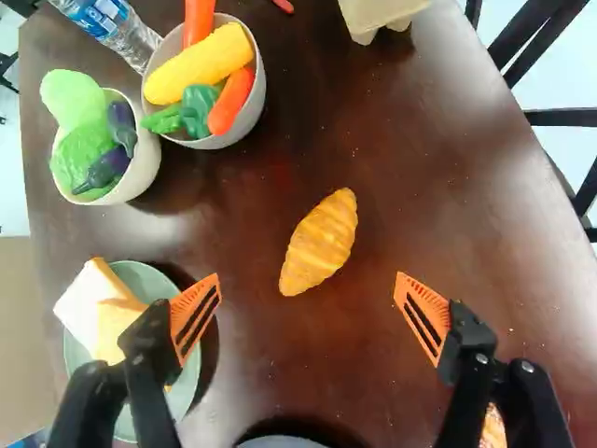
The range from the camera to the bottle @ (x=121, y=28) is 0.27 meters.
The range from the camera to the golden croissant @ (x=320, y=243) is 0.24 meters.
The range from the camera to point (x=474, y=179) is 0.25 meters.
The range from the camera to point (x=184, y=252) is 0.33 meters.
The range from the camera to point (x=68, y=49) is 0.42 meters.
